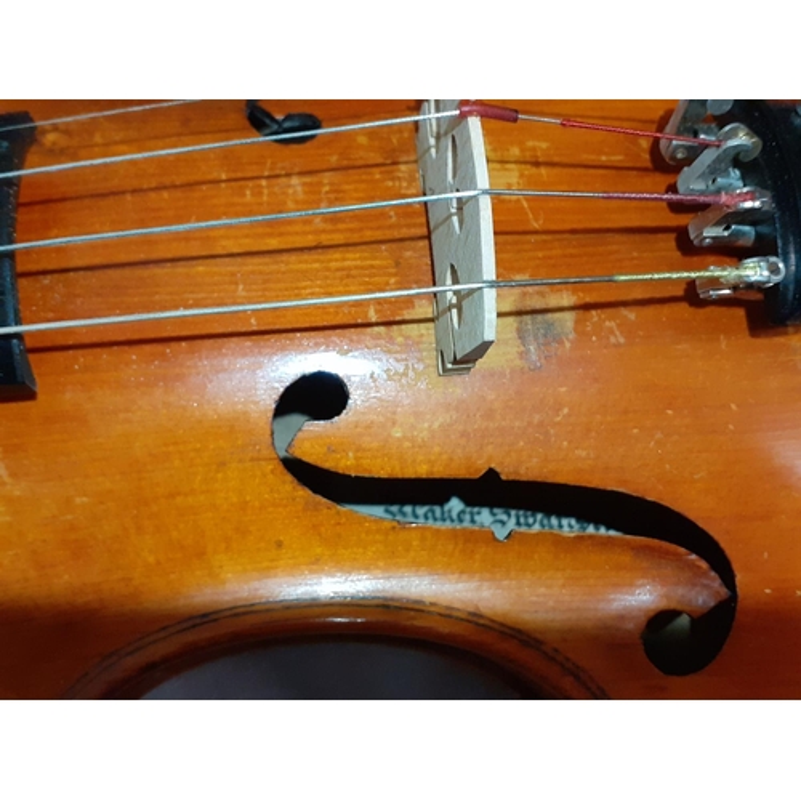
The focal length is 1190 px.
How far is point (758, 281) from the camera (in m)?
0.151
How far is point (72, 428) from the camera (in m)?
0.155
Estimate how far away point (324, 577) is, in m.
0.154
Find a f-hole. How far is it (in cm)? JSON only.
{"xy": [526, 497], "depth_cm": 17.7}
